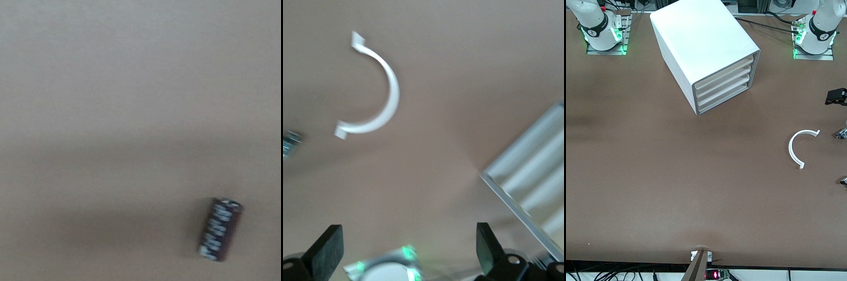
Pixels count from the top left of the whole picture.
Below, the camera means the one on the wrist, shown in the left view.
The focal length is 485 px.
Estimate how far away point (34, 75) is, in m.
0.486
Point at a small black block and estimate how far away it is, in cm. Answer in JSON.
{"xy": [220, 228], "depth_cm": 48.9}
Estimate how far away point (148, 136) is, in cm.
49.7
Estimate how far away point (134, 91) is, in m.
0.488
